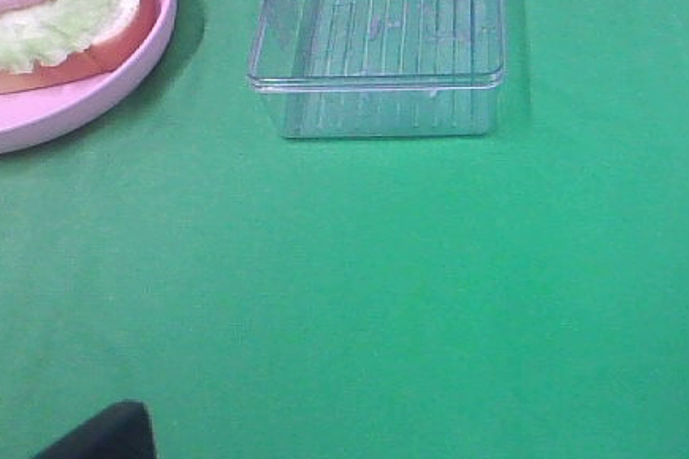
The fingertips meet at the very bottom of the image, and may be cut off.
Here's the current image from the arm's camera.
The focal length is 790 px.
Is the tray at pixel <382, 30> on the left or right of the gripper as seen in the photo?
Left for the tray at pixel <382, 30>.
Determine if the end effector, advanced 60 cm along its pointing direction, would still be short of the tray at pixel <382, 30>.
no
